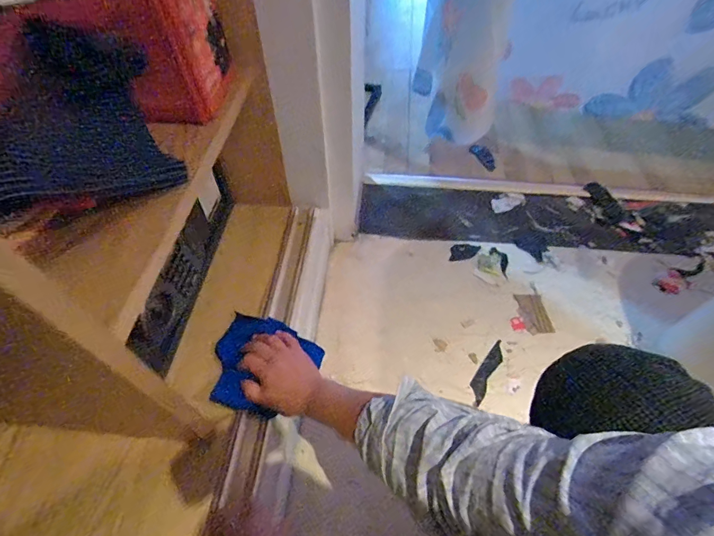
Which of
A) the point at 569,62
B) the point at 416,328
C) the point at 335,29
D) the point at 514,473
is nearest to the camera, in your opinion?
the point at 514,473

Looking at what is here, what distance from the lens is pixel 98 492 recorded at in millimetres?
491

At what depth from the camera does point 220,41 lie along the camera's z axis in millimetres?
492

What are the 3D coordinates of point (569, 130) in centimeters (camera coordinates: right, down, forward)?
(60.0, -39.0, 107.8)

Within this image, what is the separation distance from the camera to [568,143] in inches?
43.87

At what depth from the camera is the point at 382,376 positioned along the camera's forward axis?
72.1 centimetres

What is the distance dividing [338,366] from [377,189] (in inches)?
19.98

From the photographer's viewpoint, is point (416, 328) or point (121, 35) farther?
point (416, 328)

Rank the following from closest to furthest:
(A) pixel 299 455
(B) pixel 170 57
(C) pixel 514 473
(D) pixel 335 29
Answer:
(C) pixel 514 473 < (B) pixel 170 57 < (D) pixel 335 29 < (A) pixel 299 455

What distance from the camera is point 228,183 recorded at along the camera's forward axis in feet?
2.385

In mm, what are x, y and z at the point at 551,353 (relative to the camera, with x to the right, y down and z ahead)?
(373, 164, 730)

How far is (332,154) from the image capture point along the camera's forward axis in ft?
2.329

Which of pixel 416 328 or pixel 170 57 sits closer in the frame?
pixel 170 57

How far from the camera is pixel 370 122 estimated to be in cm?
124.0

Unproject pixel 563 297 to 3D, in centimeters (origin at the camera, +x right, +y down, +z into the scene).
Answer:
(44.2, 6.3, 81.5)

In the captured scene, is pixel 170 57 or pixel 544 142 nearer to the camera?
pixel 170 57

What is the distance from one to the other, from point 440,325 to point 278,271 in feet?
1.144

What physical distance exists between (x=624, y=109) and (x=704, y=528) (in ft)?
3.606

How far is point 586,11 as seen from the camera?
0.888 m

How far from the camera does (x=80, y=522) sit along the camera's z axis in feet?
1.539

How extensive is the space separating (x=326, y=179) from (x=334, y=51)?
234 mm

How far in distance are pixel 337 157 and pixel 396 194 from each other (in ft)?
1.080

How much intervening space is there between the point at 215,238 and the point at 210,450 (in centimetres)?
37.7
